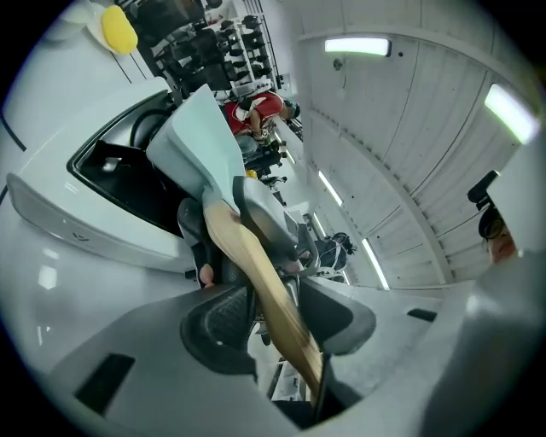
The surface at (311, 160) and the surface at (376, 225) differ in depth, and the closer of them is the surface at (376, 225).
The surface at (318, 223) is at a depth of 5.4 meters.
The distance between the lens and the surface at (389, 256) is 2.2 meters.
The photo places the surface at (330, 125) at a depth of 2.4 meters.
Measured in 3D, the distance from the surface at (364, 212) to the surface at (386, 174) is 1.3 meters.
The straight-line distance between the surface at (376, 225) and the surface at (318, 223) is 3.0 meters.
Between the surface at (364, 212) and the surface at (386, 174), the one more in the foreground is the surface at (386, 174).
